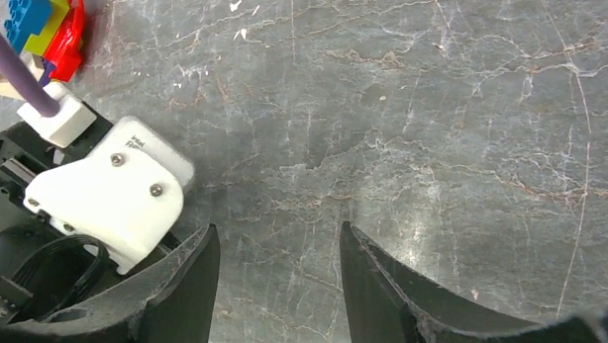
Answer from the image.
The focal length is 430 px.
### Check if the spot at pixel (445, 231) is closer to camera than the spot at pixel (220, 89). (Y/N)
Y

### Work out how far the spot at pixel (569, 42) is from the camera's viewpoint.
18.8 cm

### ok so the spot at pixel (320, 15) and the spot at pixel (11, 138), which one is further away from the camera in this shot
the spot at pixel (320, 15)

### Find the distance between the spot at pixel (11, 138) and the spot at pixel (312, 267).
17.0 cm

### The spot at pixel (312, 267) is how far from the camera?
24.9 cm

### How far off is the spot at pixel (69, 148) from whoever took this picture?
16.8 cm

